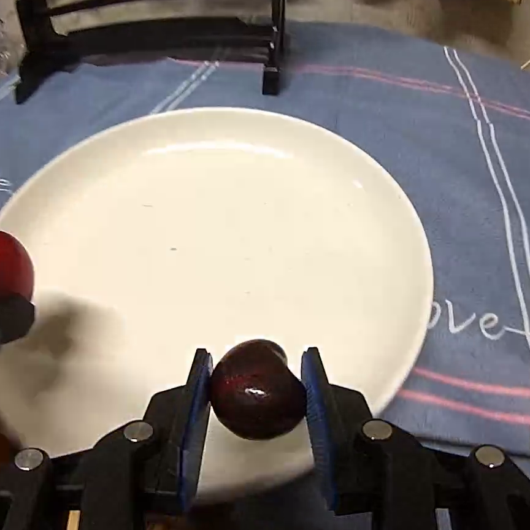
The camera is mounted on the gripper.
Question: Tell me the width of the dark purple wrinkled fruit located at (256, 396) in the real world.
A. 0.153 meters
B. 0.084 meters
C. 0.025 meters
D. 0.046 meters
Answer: C

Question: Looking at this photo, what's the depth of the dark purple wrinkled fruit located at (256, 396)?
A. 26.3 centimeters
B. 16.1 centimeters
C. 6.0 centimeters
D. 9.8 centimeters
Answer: D

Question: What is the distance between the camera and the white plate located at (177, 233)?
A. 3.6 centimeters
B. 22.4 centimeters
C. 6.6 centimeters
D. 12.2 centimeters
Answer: B

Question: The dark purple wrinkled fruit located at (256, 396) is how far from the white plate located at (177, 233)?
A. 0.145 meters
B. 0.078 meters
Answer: A

